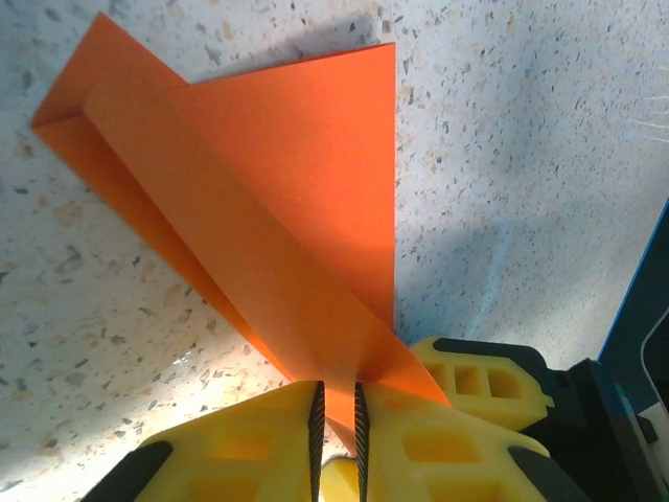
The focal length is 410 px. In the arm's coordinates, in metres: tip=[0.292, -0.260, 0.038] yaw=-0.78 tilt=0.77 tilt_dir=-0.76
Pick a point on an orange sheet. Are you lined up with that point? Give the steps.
Orange sheet: pixel (254, 177)
Spot straight below the gripper: (322, 385)
Offset right in the image ≈ -0.001 m
Offset up in the image ≈ 0.048 m
Image right, in the arm's axes = (cos(yaw), sin(yaw)) = (cos(-0.78), sin(-0.78)) = (0.711, -0.703)
Image up, in the arm's axes = (-sin(yaw), cos(yaw)) = (0.703, 0.711)
Move = offset right × image right + offset up × image up = -0.001 × (0.711, -0.703) + 0.048 × (0.703, 0.711) = (0.033, 0.035) m
Target = tip + move = (0.292, -0.260) + (0.033, 0.035) = (0.325, -0.225) m
Length of the move = √(0.033² + 0.035²) = 0.048 m
Lined up (within 0.02 m)? 0.048 ≥ 0.02, so no
